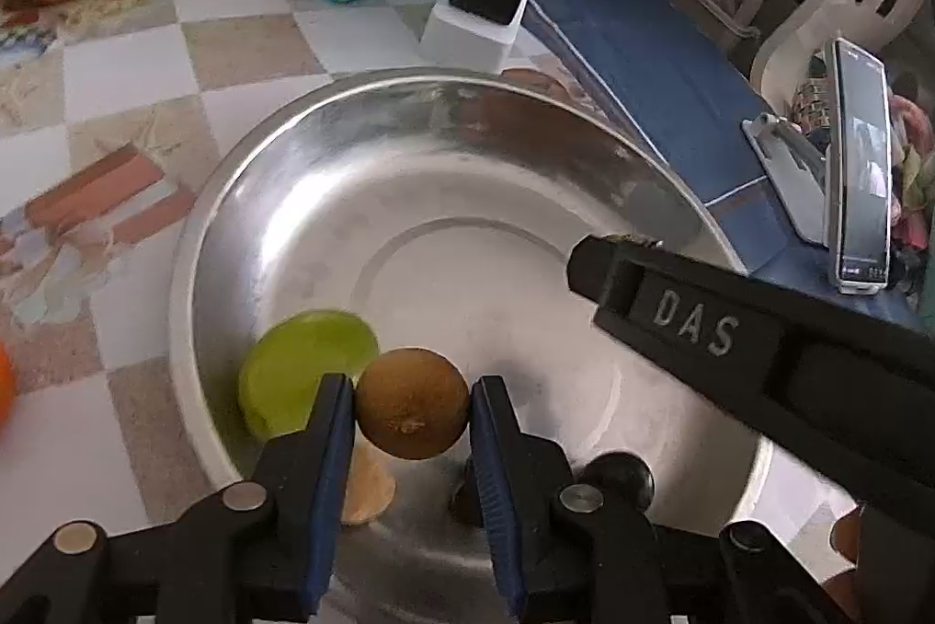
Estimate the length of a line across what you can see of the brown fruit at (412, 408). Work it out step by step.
Actual size ≈ 2.4 cm
Opposite edges: (412, 348), (412, 458)
Size in pixels = 458 - 348 = 110 px
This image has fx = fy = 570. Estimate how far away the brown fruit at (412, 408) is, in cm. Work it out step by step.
Distance from the camera = focal length · actual size / size in pixels = 570 · 2.4 / 110 = 12.4 cm
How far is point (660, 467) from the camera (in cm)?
19.7
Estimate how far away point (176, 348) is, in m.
0.153
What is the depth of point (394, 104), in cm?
24.1
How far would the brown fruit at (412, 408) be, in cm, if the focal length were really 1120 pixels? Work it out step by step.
Distance from the camera = focal length · actual size / size in pixels = 1120 · 2.4 / 110 = 24.4 cm
